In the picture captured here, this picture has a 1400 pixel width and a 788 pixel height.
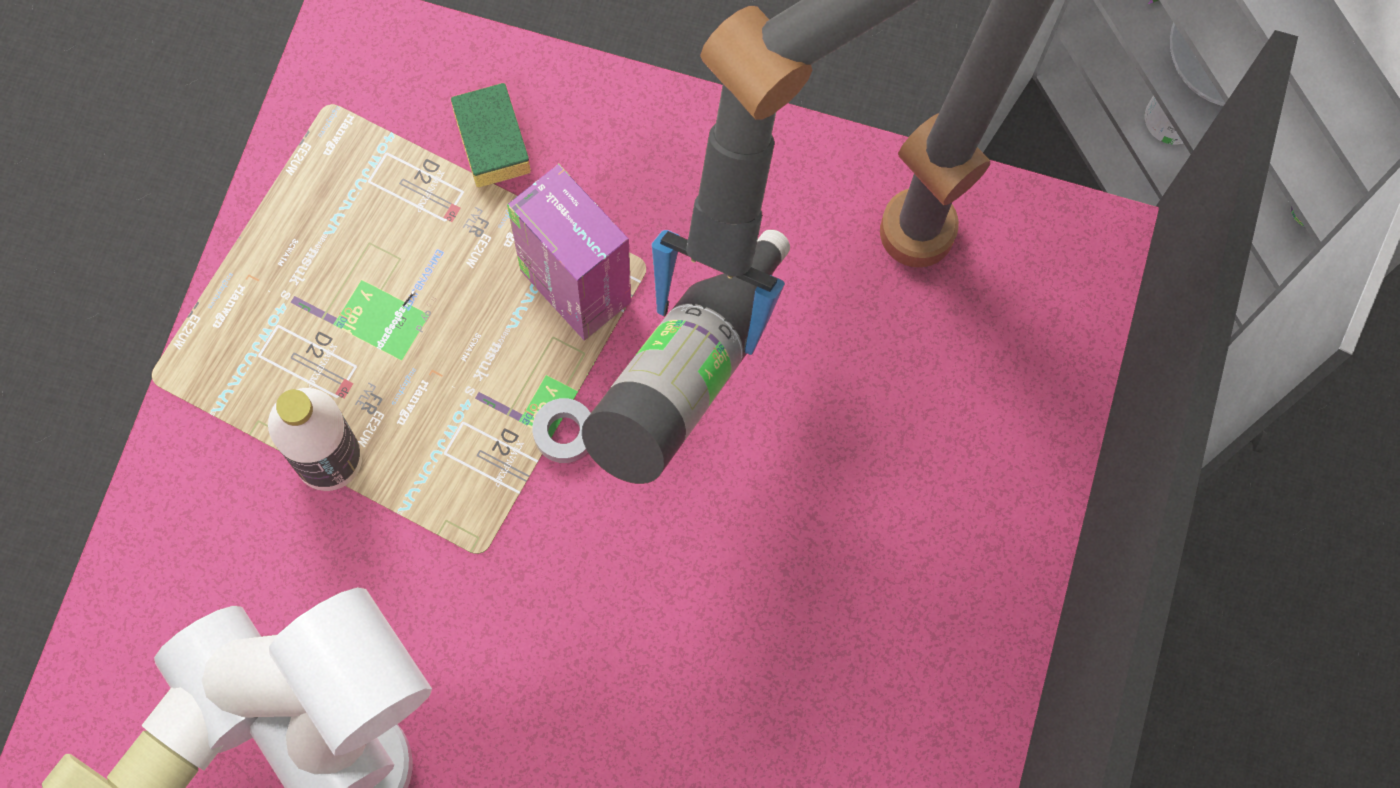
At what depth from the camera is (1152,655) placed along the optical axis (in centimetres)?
139.0

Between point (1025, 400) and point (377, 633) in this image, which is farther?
point (1025, 400)

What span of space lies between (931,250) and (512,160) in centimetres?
42.6

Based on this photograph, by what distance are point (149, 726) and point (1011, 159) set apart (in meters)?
1.656

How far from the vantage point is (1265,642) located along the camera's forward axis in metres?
2.554

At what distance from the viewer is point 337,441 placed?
1.672 m

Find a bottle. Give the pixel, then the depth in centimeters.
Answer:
(677, 373), 152.2 centimeters

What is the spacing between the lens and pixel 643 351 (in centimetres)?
154.8

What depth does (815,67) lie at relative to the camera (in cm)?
278.8

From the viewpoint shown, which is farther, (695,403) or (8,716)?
(8,716)

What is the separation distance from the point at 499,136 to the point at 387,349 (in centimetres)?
24.1

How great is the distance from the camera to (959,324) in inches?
72.66

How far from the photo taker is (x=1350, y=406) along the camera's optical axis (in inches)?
104.50

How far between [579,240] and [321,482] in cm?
34.2

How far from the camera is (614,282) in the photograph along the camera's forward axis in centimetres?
174.8

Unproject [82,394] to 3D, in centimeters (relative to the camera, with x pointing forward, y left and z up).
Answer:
(261.6, 87.4, -0.1)

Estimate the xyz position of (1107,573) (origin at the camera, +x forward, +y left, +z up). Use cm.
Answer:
(158.4, -34.9, -15.4)
